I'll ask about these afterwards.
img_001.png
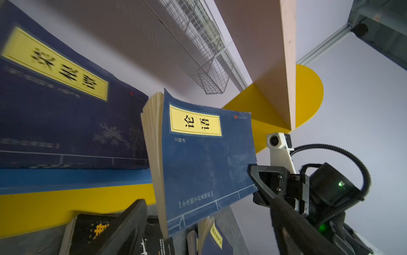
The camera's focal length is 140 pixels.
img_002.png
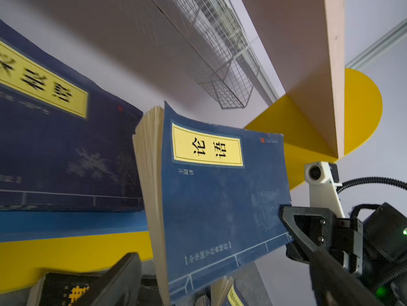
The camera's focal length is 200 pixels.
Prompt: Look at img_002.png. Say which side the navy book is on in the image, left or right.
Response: left

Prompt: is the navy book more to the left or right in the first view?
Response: left

